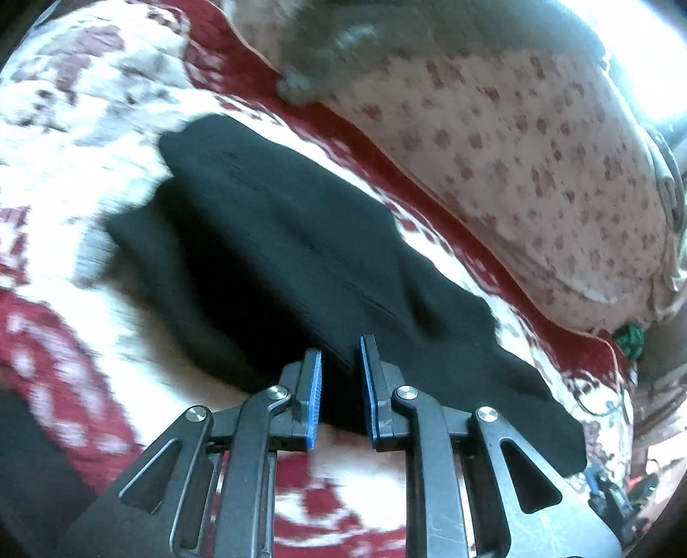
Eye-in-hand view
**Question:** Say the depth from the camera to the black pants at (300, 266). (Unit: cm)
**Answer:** Maybe 12.3 cm.

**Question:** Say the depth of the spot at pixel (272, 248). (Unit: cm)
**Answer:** Maybe 11.7 cm.

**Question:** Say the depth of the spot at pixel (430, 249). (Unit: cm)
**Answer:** Maybe 29.0 cm.

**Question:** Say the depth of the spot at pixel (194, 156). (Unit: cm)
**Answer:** Maybe 11.9 cm.

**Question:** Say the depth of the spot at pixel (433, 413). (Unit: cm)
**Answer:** Maybe 6.7 cm.

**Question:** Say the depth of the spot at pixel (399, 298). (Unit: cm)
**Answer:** Maybe 16.3 cm.

